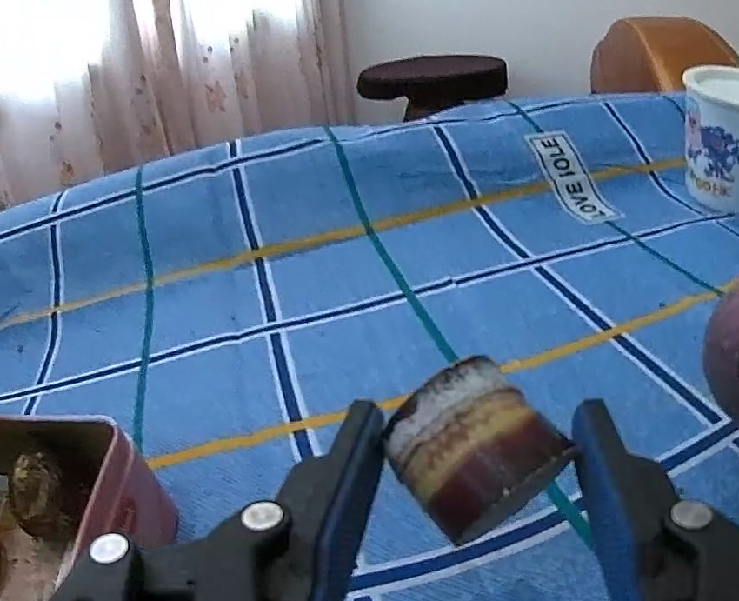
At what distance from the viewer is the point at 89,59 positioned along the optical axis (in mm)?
1118

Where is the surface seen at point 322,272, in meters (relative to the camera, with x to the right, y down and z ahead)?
(-0.029, -0.017, 0.326)

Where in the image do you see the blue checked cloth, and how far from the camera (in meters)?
(232, 313), 0.306 meters

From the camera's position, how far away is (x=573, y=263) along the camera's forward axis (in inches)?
11.67

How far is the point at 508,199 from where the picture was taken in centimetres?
36.2

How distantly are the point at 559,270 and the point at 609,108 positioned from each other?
0.658ft

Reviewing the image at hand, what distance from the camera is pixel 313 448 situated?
211 millimetres

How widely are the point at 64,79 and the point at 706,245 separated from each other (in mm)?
1311

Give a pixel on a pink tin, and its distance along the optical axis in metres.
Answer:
(132, 480), 0.165 metres

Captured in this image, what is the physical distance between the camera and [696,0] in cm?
175.6

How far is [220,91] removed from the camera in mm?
1597

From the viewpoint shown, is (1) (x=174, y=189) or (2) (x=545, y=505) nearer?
(2) (x=545, y=505)

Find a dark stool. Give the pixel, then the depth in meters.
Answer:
(432, 79), 1.845 meters

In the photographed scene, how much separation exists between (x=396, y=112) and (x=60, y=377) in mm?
2311

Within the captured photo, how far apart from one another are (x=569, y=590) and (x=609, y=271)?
0.195 meters

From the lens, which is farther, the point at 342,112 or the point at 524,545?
the point at 342,112

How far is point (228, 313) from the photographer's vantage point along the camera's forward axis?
30.5cm

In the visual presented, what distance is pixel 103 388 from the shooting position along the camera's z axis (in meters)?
0.265

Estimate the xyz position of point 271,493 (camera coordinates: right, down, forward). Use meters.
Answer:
(-0.040, 0.074, 0.195)
